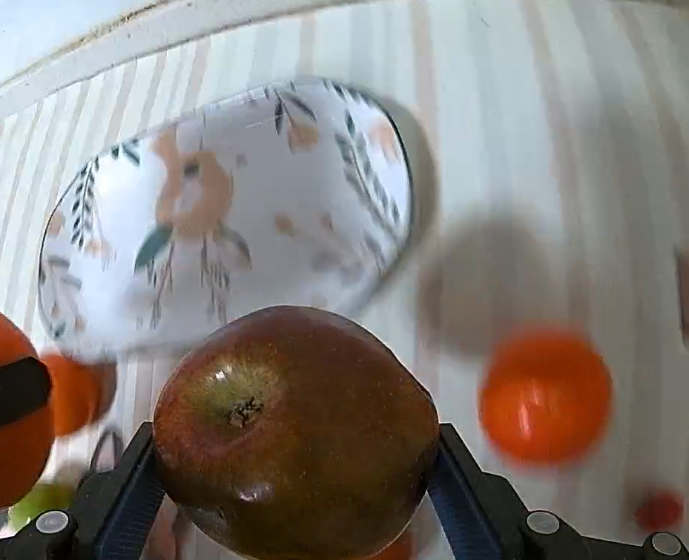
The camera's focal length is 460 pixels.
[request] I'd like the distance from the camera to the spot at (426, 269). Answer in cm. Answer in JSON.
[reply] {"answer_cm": 23.7}
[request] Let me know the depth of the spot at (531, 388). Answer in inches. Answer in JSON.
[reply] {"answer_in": 6.7}
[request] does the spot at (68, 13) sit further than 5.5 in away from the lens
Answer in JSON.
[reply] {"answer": true}
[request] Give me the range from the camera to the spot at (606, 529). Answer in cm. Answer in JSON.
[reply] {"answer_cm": 17.8}
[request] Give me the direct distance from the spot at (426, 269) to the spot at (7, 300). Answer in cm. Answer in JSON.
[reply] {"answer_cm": 35.5}
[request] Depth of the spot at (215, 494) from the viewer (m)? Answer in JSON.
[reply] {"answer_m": 0.081}
